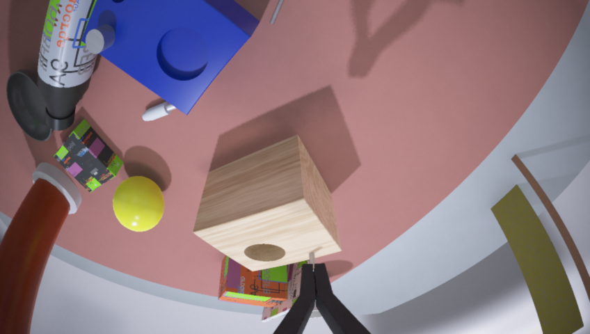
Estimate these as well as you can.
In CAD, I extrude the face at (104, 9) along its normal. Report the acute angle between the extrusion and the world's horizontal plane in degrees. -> 90 deg
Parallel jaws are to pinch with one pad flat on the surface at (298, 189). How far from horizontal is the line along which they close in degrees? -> 0 deg
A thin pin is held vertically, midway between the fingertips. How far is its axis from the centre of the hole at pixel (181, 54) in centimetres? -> 12.0 cm
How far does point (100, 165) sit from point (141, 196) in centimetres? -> 5.6 cm
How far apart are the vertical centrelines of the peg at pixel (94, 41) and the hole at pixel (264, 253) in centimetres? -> 19.3 cm
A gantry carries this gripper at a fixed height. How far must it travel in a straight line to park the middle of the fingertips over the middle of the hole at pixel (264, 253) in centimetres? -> 6.7 cm
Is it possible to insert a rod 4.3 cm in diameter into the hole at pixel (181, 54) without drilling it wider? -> no
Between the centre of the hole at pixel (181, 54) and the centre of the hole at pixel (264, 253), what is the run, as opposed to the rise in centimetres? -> 16.3 cm
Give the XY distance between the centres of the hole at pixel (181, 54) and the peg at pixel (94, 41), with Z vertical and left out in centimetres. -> 4.6 cm
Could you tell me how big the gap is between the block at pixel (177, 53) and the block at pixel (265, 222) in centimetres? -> 7.4 cm
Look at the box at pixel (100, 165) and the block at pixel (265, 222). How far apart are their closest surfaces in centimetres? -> 9.6 cm
